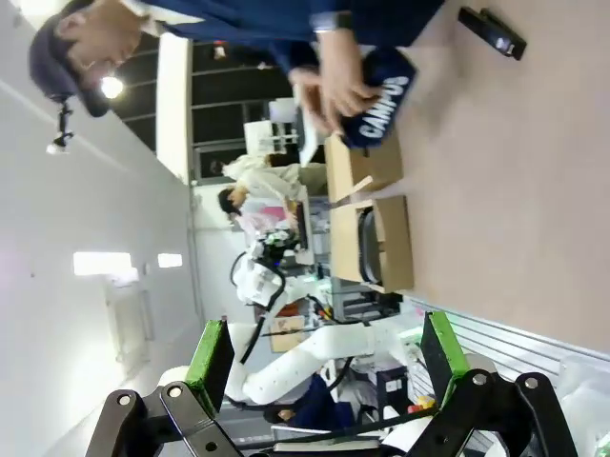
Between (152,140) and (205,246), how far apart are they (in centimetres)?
231.3

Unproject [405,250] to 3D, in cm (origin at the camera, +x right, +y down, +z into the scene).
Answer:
(25.5, 4.0, 85.6)

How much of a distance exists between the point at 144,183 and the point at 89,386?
8.940 feet

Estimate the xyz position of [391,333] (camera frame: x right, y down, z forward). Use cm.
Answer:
(28.8, 32.9, 110.7)

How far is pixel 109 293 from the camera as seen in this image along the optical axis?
264.8 centimetres

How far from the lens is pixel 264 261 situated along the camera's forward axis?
1.304 meters

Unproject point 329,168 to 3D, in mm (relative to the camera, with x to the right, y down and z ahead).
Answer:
(89, -243, 1244)

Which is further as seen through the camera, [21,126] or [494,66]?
[21,126]

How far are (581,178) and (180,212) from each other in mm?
5764

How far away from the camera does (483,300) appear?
561mm

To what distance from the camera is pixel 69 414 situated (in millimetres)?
1616

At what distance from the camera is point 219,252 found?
600.1 centimetres

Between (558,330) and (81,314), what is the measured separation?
8.775 ft

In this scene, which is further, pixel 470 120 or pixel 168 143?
pixel 168 143

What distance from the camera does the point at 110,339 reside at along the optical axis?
8.095 ft

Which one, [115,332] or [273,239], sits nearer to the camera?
[273,239]

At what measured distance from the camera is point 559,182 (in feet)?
1.181

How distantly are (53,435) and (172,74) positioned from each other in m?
6.625

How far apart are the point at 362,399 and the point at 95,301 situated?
2.364 meters

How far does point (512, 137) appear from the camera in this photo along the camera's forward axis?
0.442 m

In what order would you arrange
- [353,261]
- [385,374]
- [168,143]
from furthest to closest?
[168,143]
[385,374]
[353,261]

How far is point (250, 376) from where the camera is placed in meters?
1.085

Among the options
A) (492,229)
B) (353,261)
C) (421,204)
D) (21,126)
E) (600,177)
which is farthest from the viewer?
(21,126)
